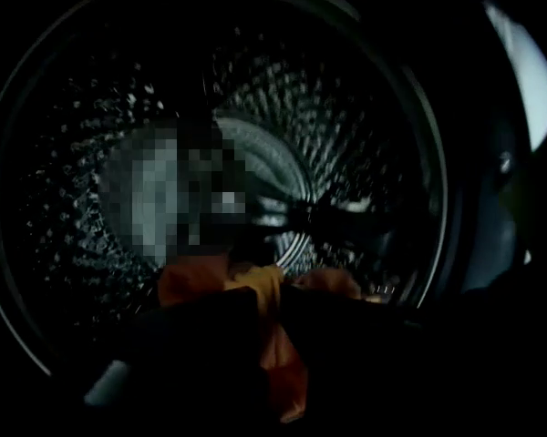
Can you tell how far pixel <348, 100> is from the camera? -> Roughly 17 centimetres from the viewpoint.
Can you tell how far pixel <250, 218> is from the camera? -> Roughly 40 centimetres from the viewpoint.
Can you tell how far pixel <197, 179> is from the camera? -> Roughly 31 centimetres from the viewpoint.
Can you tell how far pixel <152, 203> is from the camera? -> Roughly 28 centimetres from the viewpoint.
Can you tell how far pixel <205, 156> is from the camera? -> Roughly 31 centimetres from the viewpoint.
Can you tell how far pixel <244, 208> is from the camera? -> Roughly 39 centimetres from the viewpoint.
